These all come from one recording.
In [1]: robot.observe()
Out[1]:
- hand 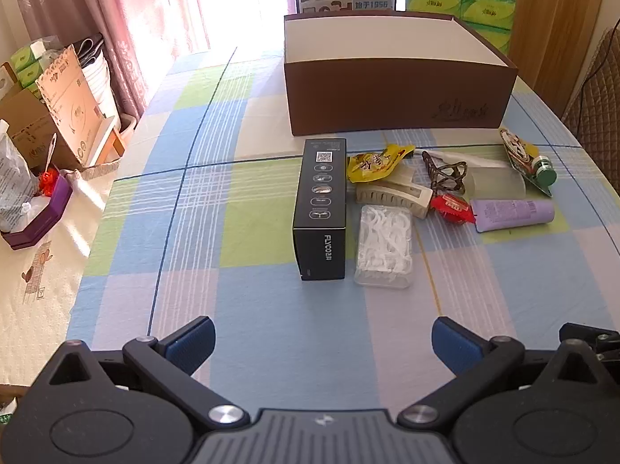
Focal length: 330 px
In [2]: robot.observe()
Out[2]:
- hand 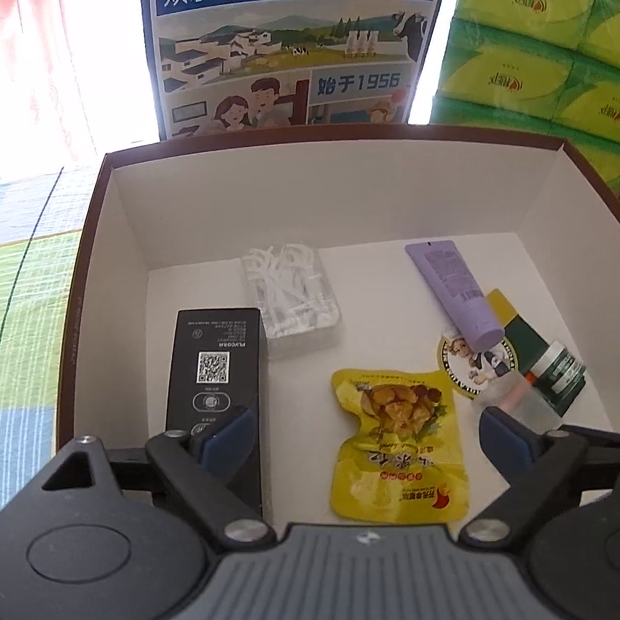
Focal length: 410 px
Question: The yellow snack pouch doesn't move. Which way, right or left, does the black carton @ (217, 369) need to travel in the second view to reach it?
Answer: Right.

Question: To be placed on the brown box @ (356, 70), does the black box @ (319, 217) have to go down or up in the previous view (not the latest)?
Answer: Up.

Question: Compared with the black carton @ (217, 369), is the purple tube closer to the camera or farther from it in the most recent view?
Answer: Farther.

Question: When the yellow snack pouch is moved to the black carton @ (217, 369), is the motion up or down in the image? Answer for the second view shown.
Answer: Up.

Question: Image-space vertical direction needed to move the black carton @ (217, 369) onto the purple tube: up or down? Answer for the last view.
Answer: Up.

